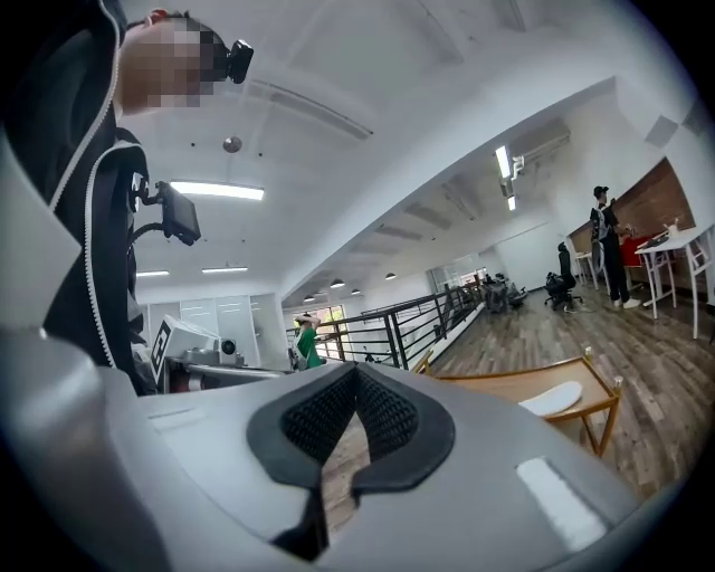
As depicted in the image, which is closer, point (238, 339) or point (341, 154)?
point (341, 154)

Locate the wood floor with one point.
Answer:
(658, 368)

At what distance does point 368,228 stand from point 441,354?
2324mm

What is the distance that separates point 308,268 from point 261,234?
5.935 feet

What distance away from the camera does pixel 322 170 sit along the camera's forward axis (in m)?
2.66

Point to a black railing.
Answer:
(401, 325)

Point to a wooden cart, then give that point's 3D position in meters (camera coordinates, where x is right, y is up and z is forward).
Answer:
(492, 384), at (0.505, -0.401, 0.471)

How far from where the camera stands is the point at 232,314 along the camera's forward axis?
4.43 m

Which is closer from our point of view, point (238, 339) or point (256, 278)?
point (238, 339)

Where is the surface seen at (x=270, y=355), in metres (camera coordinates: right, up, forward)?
(-2.812, -2.503, 4.823)

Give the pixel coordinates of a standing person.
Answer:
[603,246]

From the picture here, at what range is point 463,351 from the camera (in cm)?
233.0

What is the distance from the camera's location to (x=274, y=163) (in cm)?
225.4

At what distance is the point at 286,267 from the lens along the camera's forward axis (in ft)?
16.69

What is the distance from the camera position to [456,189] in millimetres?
3627

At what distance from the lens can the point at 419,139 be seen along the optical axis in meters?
1.50

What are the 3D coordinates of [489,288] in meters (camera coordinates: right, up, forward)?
(3.581, -0.278, 3.887)

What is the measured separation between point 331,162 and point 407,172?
1.55 m

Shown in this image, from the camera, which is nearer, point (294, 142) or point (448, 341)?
point (294, 142)

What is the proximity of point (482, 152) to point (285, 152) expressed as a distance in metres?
2.59

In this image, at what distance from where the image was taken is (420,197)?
68.14 inches
